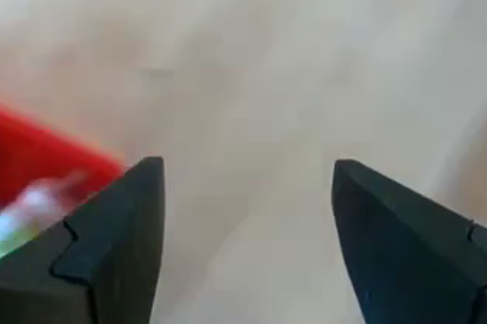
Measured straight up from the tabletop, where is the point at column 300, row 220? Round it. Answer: Its height is 0.00 m.
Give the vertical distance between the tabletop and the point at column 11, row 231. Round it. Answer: Its height is 0.05 m.
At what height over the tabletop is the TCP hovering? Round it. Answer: The tips are 0.12 m up.
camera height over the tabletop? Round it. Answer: The camera is at 0.23 m.
